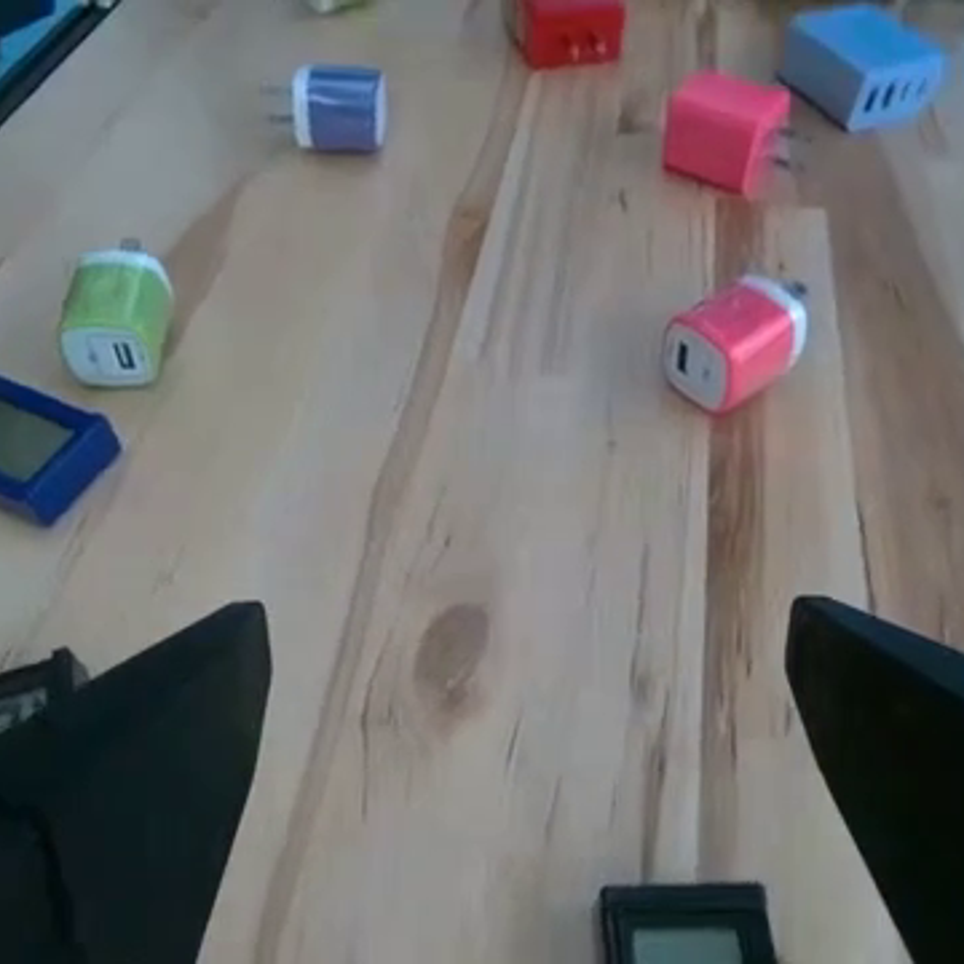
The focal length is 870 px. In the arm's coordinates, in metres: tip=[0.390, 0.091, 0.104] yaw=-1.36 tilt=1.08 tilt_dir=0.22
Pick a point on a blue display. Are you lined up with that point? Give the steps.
Blue display: at (14, 445)
Spot straight below the gripper: (525, 895)
Offset right in the picture: about -0.147 m
Offset up in the picture: about 0.119 m
Picture right, in the arm's axes = (cos(yaw), sin(yaw)) = (cos(-1.36), sin(-1.36)) = (0.209, -0.978)
Picture up, in the arm's axes = (-sin(yaw), cos(yaw)) = (0.978, 0.209)
Move = offset right * picture right + offset up * picture up = -0.147 * (0.209, -0.978) + 0.119 * (0.978, 0.209) = (0.086, 0.169) m
New position = tip + move = (0.390, 0.091) + (0.086, 0.169) = (0.476, 0.260) m
Distance to move = sqrt(0.086^2 + 0.169^2) = 0.190 m
Lined up (within 0.02 m)? 0.190 >= 0.02, so no
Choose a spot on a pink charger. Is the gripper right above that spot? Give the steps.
Pink charger: at (735, 336)
Spot straight below the gripper: (525, 895)
Offset right in the picture: about 0.070 m
Offset up in the picture: about 0.150 m
Picture right, in the arm's axes = (cos(yaw), sin(yaw)) = (cos(-1.36), sin(-1.36)) = (0.209, -0.978)
Picture up, in the arm's axes = (-sin(yaw), cos(yaw)) = (0.978, 0.209)
Move = offset right * picture right + offset up * picture up = 0.070 * (0.209, -0.978) + 0.150 * (0.978, 0.209) = (0.161, -0.037) m
New position = tip + move = (0.390, 0.091) + (0.161, -0.037) = (0.551, 0.054) m
Distance to move = sqrt(0.161^2 + (-0.037)^2) = 0.165 m
Lined up (within 0.02 m)? 0.165 >= 0.02, so no
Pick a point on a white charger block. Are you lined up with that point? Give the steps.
White charger block: at (860, 65)
Spot straight below the gripper: (525, 895)
Offset right in the picture: about 0.157 m
Offset up in the picture: about 0.319 m
Picture right, in the arm's axes = (cos(yaw), sin(yaw)) = (cos(-1.36), sin(-1.36)) = (0.209, -0.978)
Picture up, in the arm's axes = (-sin(yaw), cos(yaw)) = (0.978, 0.209)
Move = offset right * picture right + offset up * picture up = 0.157 * (0.209, -0.978) + 0.319 * (0.978, 0.209) = (0.345, -0.087) m
New position = tip + move = (0.390, 0.091) + (0.345, -0.087) = (0.735, 0.004) m
Distance to move = sqrt(0.345^2 + (-0.087)^2) = 0.356 m
Lined up (within 0.02 m)? 0.356 >= 0.02, so no
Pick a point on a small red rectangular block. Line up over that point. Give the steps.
Small red rectangular block: at (550, 41)
Spot straight below the gripper: (525, 895)
Offset right in the picture: about 0.028 m
Offset up in the picture: about 0.368 m
Picture right, in the arm's axes = (cos(yaw), sin(yaw)) = (cos(-1.36), sin(-1.36)) = (0.209, -0.978)
Picture up, in the arm's axes = (-sin(yaw), cos(yaw)) = (0.978, 0.209)
Move = offset right * picture right + offset up * picture up = 0.028 * (0.209, -0.978) + 0.368 * (0.978, 0.209) = (0.366, 0.050) m
New position = tip + move = (0.390, 0.091) + (0.366, 0.050) = (0.756, 0.141) m
Distance to move = sqrt(0.366^2 + 0.050^2) = 0.369 m
Lined up before the move (within 0.02 m)? 0.369 >= 0.02, so no
